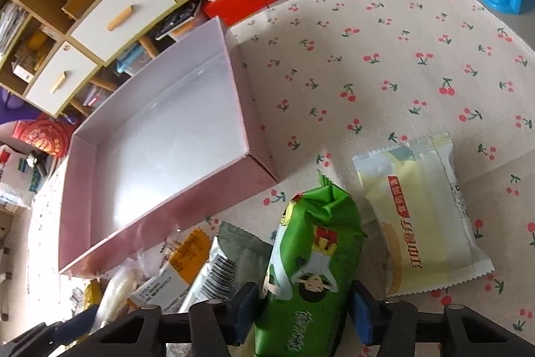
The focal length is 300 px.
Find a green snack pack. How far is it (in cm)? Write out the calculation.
Position in the image: (320, 236)
Edge pixels: (269, 266), (349, 286)
Apparent size = √((349 − 269)² + (286 − 266)²) = 82 px
Real size ≈ 3.4 cm
Distance from the camera = focal length × real size / apparent size = 300 × 3.4 / 82 = 12.4 cm
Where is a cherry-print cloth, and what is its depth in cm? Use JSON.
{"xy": [382, 60], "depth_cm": 21.1}
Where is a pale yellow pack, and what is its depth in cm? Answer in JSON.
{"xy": [408, 182], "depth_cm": 16.3}
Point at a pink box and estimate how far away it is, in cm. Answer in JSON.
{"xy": [175, 149], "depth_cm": 26.4}
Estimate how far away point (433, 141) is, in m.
0.16
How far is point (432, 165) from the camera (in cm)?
15.9
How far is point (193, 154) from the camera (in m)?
0.25
